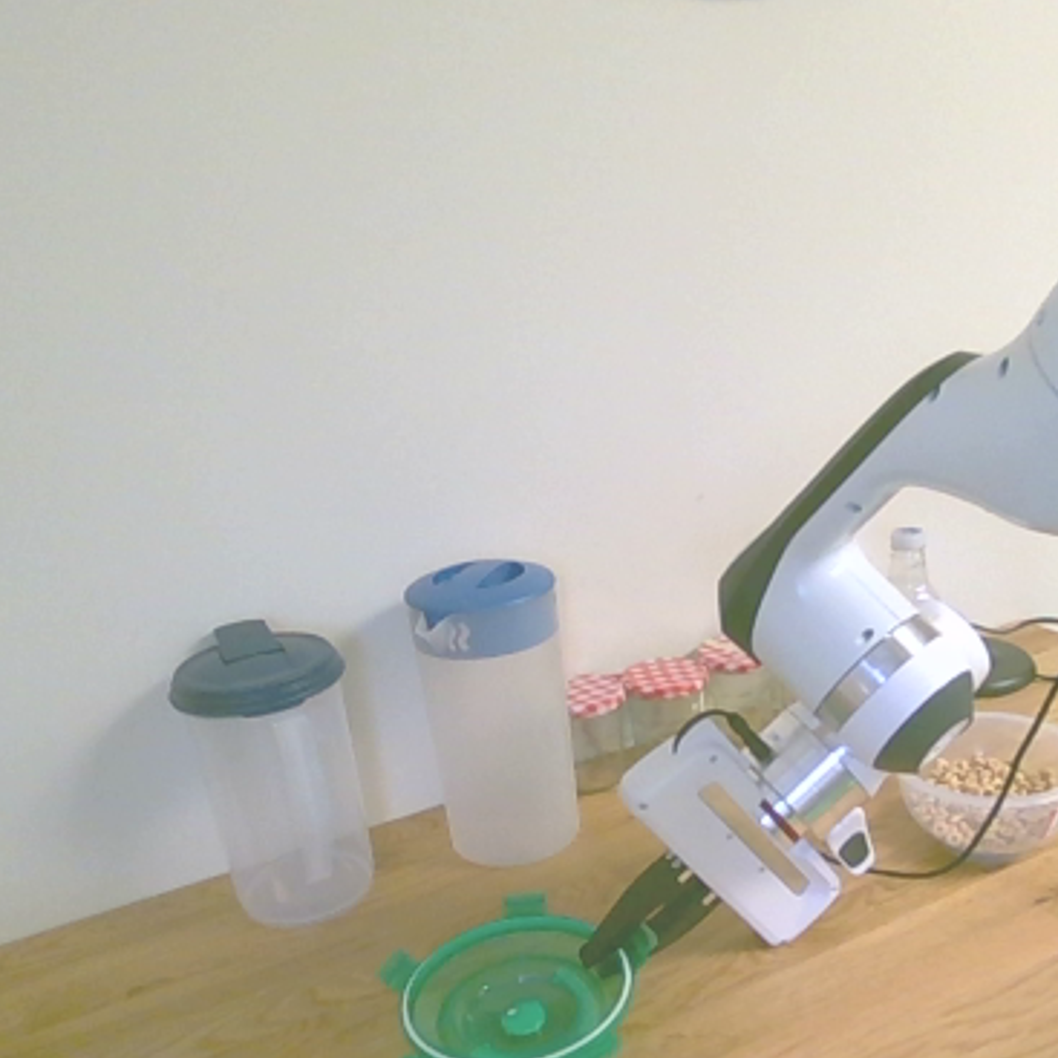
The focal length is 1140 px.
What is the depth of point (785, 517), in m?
0.688
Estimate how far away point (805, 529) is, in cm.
67.8
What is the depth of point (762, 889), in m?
0.819
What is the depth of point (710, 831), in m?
0.779
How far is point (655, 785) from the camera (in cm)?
74.7
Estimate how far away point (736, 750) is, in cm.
77.8
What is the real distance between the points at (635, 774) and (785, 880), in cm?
14.8
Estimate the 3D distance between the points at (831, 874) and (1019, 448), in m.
0.389
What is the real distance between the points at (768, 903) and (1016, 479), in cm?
39.4
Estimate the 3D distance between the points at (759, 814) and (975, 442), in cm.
32.6
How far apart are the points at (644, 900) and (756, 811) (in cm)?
10.3
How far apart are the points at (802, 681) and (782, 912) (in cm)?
20.9
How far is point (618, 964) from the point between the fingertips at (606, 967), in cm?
0.9
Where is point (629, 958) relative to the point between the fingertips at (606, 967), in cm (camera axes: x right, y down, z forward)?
1.7, -0.7, -0.4
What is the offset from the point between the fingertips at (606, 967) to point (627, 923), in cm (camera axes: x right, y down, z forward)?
1.5, -3.3, -0.9
